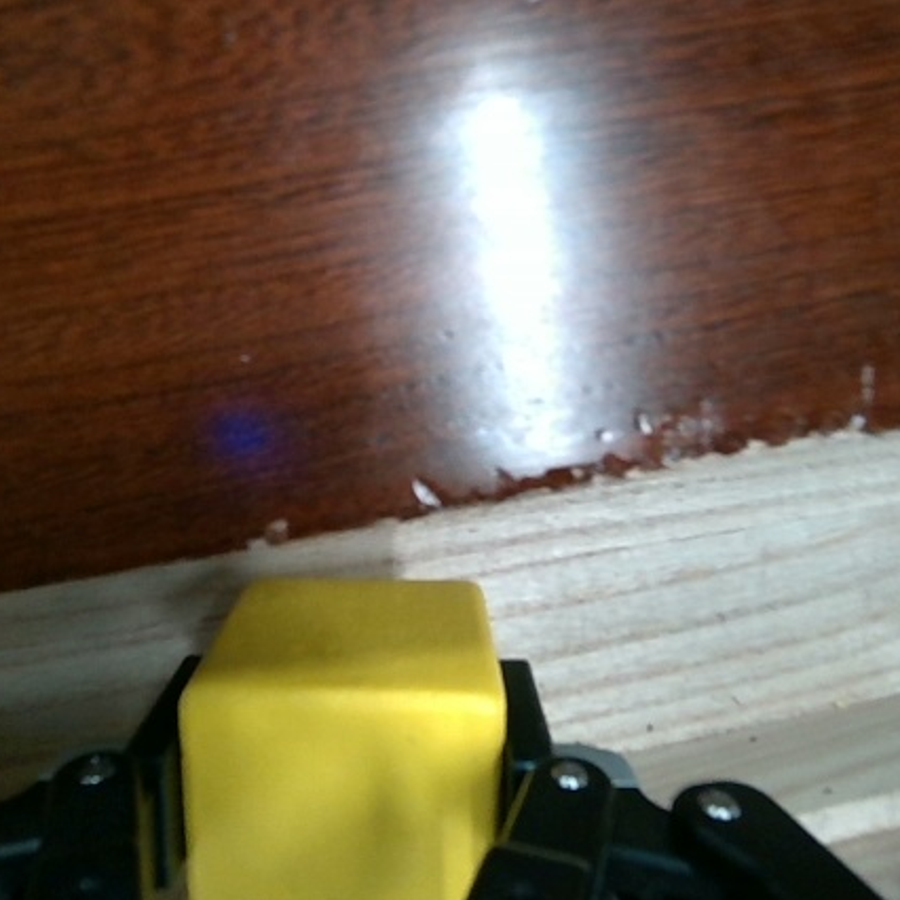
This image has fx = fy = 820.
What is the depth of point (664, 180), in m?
0.12
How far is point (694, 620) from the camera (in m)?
0.21
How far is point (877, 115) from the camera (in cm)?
12.1
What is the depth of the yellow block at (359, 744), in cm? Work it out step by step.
True span ≈ 4.9 cm
Opposite edges: (182, 744), (501, 744)
Span in the image = 501 - 182 = 319 px
Distance from the camera = focal length × true span / span in the image = 820 × 4.9 / 319 = 12.6 cm
